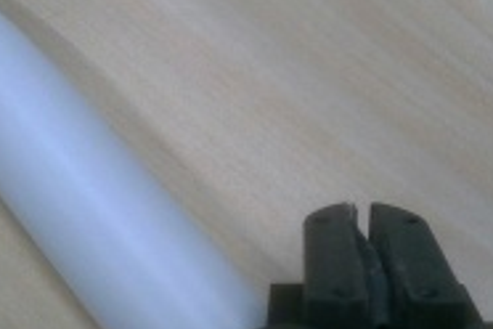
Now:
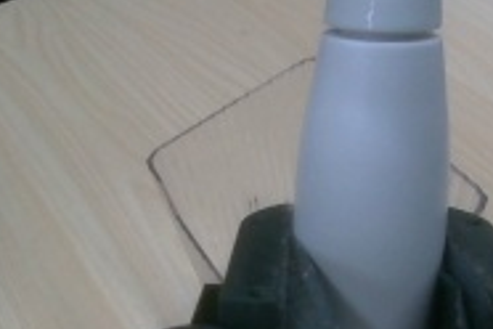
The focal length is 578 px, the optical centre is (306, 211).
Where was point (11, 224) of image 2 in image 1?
out of view
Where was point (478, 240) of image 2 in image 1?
on the gripper
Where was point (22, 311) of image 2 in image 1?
out of view
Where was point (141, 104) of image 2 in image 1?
out of view
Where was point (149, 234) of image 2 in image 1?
out of view
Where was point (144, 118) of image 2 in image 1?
out of view
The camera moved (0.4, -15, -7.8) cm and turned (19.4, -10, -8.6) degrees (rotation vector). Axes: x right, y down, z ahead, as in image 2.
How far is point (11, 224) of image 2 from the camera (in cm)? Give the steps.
Same point in image 1: out of view, so can't triangulate
Estimated depth: about 35.8 cm
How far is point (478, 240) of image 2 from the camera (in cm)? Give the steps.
Same point in image 1: it moves with the camera, so can't triangulate
Estimated depth: about 9.0 cm
